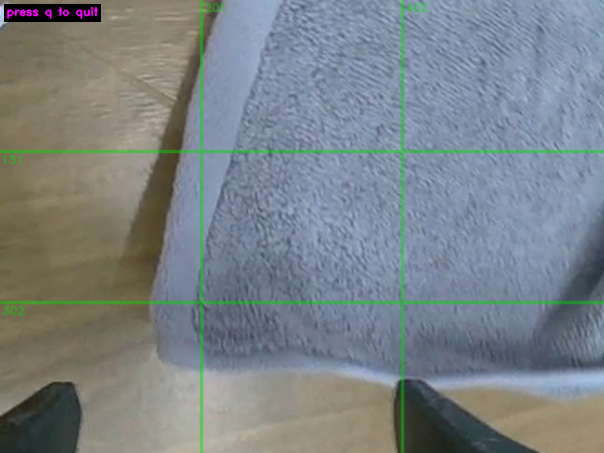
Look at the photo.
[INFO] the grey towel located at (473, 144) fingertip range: 11.0 cm.
